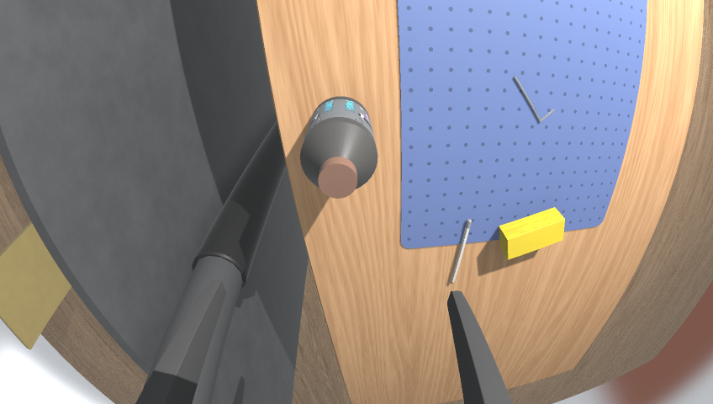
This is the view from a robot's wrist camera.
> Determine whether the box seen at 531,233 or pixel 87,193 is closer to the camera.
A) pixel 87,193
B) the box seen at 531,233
A
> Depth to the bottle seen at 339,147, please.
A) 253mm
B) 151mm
A
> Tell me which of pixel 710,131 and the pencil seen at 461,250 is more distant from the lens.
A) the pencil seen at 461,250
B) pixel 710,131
B
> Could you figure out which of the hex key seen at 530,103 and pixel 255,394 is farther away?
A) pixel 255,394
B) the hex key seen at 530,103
A
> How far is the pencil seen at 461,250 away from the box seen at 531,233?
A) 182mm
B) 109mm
B
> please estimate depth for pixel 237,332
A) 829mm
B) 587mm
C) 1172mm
B
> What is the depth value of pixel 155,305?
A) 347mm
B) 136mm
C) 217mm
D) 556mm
A
